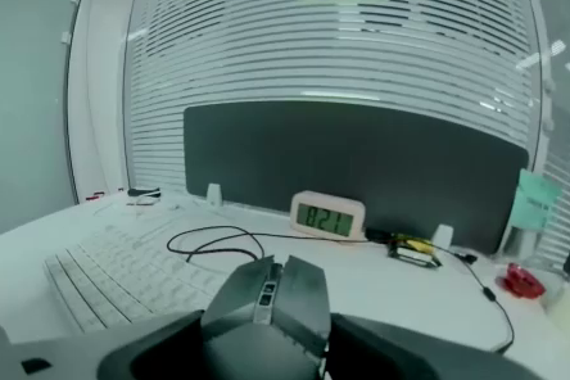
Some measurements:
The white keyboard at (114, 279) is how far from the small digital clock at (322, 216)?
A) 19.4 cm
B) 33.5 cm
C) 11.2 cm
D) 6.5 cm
B
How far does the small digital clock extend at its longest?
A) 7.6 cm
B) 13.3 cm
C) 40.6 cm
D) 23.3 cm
B
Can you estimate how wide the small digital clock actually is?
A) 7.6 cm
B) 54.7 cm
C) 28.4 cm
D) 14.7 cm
A
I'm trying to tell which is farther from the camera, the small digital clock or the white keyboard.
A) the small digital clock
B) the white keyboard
A
